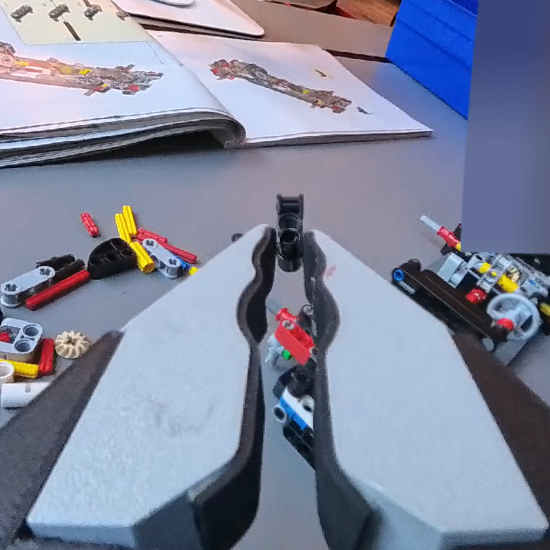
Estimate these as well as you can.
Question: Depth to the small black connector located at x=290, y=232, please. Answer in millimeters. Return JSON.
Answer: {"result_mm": 143}

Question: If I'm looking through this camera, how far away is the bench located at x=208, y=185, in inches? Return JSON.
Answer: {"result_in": 13.2}

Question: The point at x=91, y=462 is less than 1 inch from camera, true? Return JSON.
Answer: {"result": false}

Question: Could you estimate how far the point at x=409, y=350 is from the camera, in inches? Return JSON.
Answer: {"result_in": 3.6}

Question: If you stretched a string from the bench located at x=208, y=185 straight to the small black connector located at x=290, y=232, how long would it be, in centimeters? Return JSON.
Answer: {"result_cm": 20.3}

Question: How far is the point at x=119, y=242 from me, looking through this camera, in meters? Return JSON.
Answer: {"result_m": 0.256}

